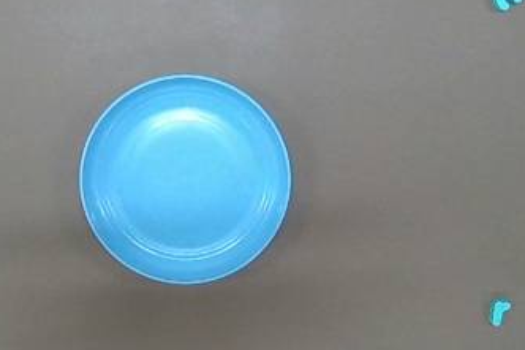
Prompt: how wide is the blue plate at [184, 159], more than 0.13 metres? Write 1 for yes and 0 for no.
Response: 1

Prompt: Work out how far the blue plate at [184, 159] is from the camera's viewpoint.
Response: Estimated at 59.2 centimetres.

